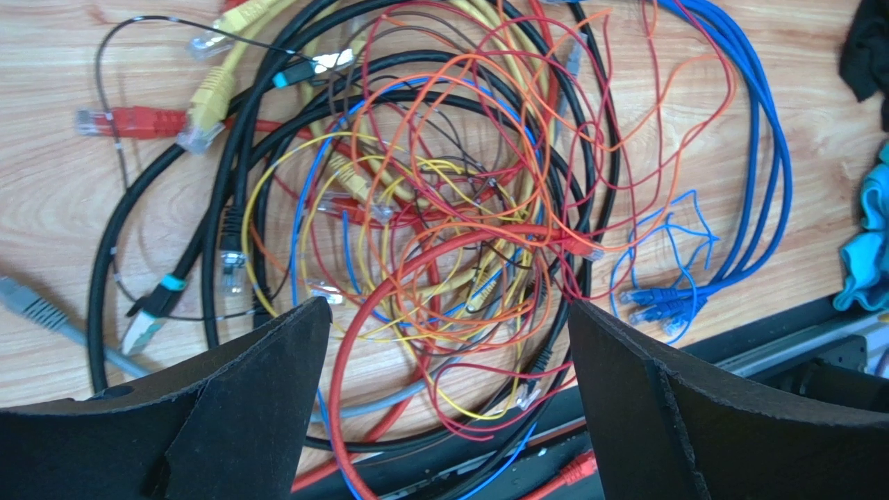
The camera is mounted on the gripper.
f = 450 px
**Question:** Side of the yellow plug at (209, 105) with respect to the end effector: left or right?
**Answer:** Left

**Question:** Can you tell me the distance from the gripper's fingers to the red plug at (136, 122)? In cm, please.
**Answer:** About 17.5 cm

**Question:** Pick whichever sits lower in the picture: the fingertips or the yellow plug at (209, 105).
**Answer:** The fingertips

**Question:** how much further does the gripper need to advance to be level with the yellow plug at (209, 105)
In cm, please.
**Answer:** About 10.3 cm

